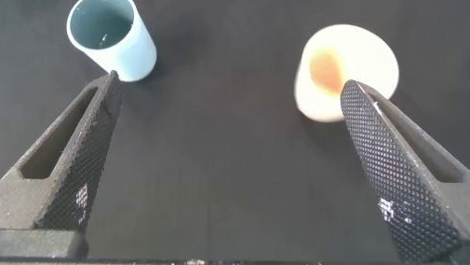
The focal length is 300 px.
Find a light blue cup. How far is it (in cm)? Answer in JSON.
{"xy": [107, 32], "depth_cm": 35.3}
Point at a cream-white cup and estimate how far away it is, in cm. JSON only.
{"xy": [364, 56], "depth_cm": 27.8}
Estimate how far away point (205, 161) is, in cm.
34.2
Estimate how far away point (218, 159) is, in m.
0.342
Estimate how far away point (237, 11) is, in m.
0.396
